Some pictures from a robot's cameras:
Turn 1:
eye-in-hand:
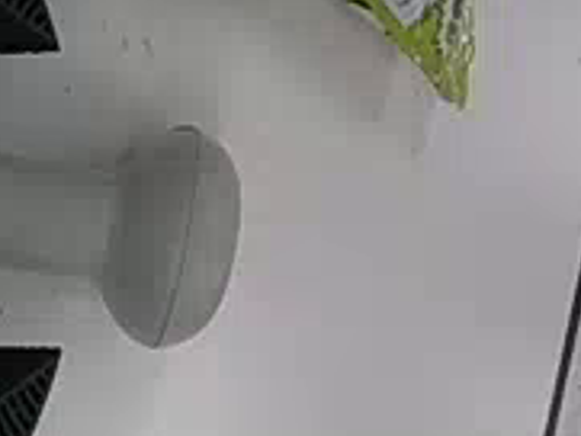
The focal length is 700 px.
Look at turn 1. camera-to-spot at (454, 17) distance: 30.5 cm
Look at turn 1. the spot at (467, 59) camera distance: 33.1 cm
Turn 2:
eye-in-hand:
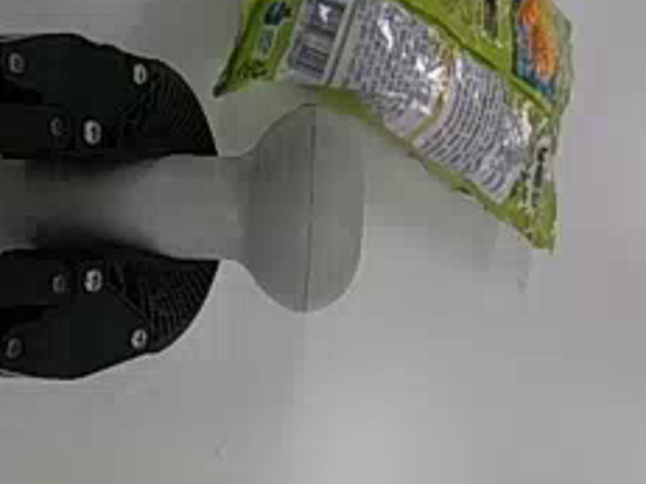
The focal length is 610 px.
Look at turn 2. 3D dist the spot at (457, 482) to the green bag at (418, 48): 25.7 cm
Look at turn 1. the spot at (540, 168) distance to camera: 45.2 cm
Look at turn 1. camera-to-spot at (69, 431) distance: 25.5 cm
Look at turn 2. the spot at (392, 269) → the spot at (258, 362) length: 9.0 cm
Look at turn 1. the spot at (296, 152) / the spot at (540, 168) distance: 21.5 cm
